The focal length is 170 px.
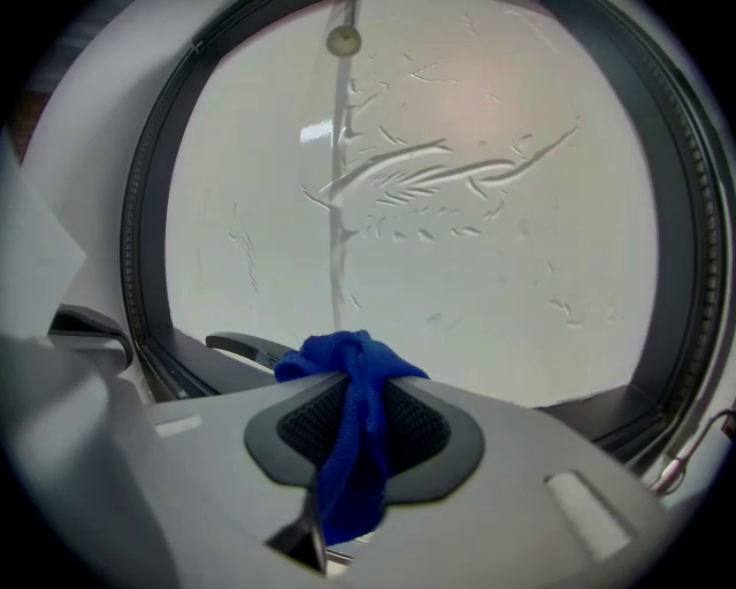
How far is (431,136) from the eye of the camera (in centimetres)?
10.4

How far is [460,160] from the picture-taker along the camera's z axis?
0.337 feet

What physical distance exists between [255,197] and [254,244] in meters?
0.05

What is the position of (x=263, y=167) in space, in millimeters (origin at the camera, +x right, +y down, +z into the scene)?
(-109, -127, 142)

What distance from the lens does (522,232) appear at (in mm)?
99

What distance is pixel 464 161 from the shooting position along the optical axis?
0.10m

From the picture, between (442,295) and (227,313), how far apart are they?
9.59 inches

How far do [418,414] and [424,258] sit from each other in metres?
0.10

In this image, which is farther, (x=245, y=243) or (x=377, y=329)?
(x=245, y=243)

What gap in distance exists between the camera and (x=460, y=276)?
116 millimetres

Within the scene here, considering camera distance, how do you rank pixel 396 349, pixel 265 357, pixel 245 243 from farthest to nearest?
pixel 245 243 → pixel 396 349 → pixel 265 357

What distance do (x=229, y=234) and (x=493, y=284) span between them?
0.27 meters

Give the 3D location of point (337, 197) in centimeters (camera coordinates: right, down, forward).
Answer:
(-2.5, -7.5, 12.9)

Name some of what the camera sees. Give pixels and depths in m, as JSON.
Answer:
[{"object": "blue cloth", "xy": [344, 357], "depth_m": 0.103}, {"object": "dark handle", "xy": [248, 344], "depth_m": 0.111}]

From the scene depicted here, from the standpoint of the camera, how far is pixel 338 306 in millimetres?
143

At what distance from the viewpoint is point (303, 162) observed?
0.432 feet

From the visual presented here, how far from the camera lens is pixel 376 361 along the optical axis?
99 mm

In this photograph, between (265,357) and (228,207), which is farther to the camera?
(228,207)
